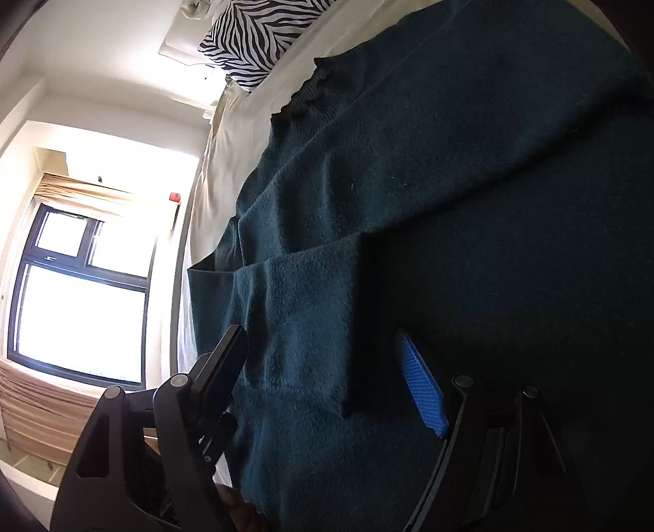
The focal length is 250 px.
what depth is the surface at (x=222, y=372) at
Roughly is fine.
Somewhere near 8 centimetres.
In this image, is the surface at (x=309, y=219) over 10 centimetres away from the camera? Write 1 for yes and 0 for no.
1
Could you tell me how far apart the surface at (x=292, y=430) and the surface at (x=309, y=219) really are? Roughly is fine.
Somewhere around 19 centimetres.
